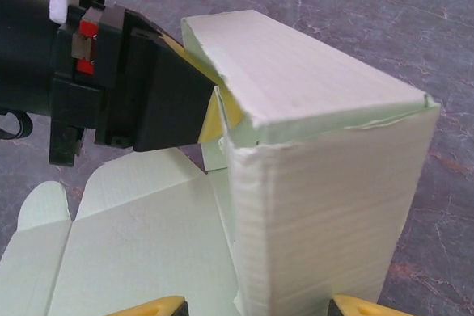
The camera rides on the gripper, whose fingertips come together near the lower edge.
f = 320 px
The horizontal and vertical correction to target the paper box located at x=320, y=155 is 13mm to the right and 51mm up.
